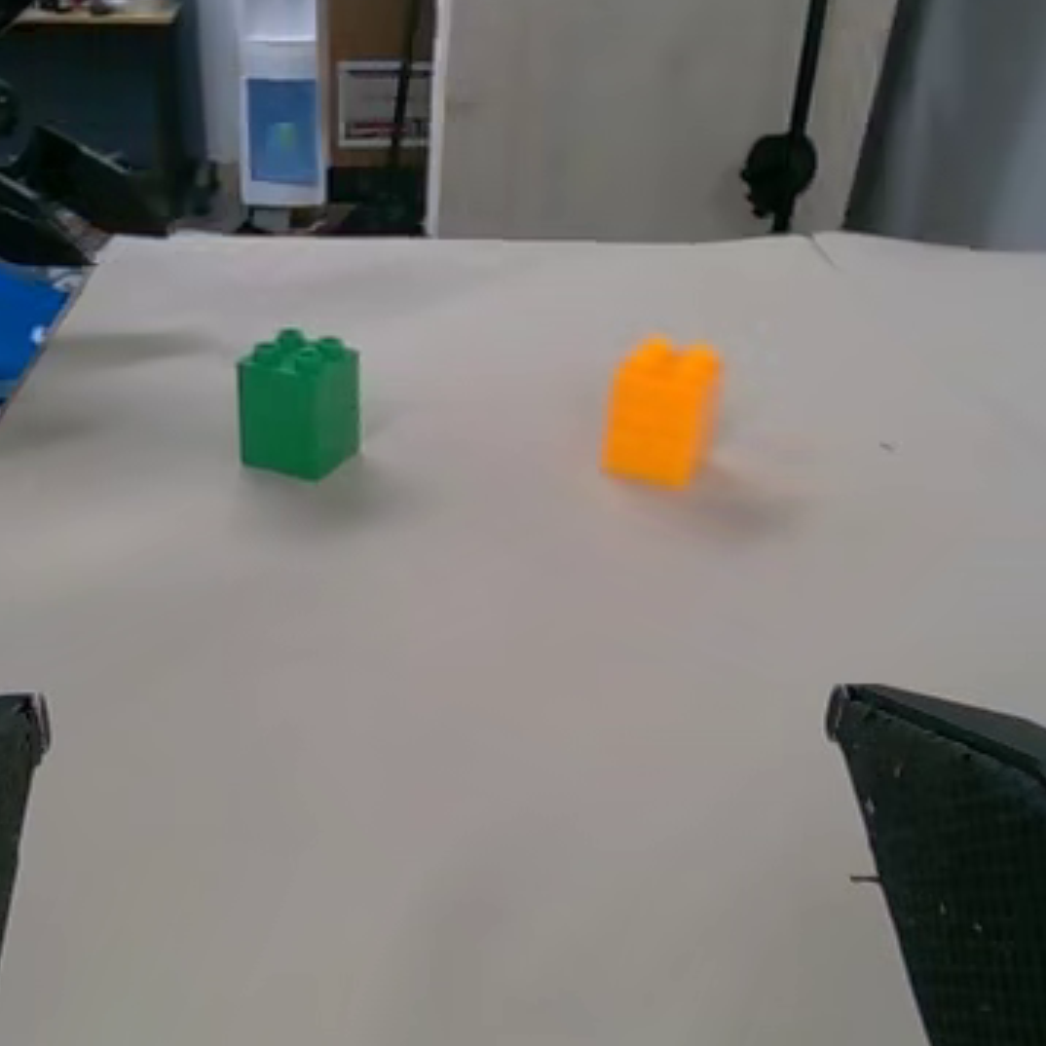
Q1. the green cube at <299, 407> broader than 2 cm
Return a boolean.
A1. True

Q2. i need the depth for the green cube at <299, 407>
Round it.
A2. About 0.38 m.

